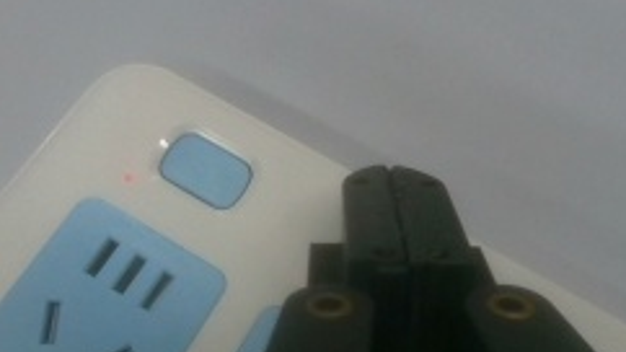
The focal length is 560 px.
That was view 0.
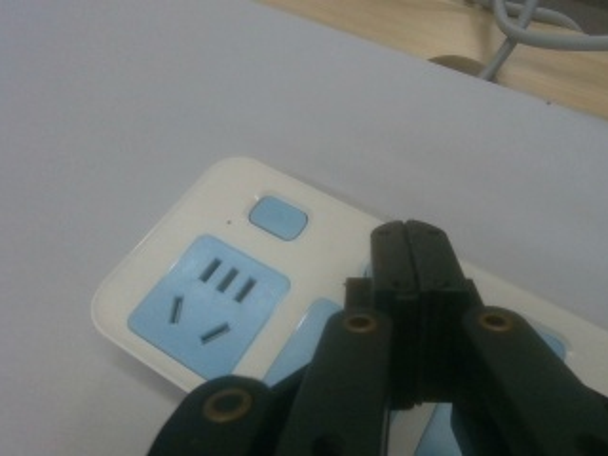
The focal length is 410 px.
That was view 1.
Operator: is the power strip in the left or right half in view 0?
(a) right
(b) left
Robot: b
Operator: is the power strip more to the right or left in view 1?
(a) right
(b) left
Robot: b
